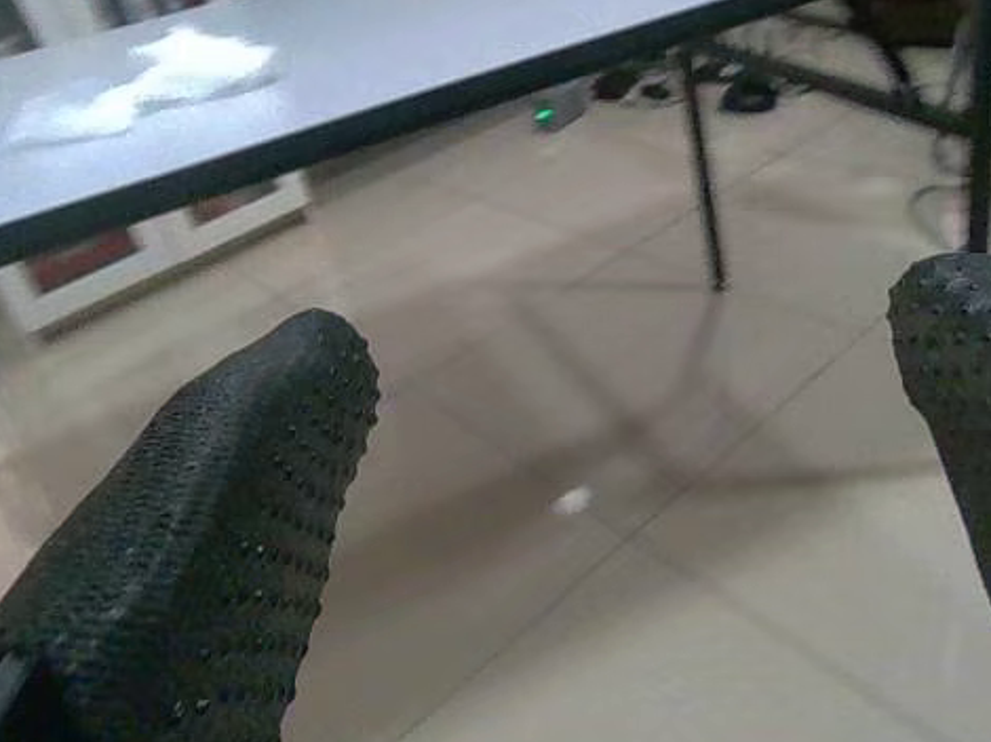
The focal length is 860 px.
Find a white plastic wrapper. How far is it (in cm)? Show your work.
Position in the image: (197, 66)
Opposite edges: (8, 126), (259, 44)
Size in pixels = √((259 − 8)² + (126 − 44)²) = 264 px
True size ≈ 18.3 cm
Distance from the camera = focal length × true size / size in pixels = 860 × 18.3 / 264 = 59.6 cm
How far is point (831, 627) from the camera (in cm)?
85.4
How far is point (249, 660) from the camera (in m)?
0.067
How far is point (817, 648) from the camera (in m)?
0.839
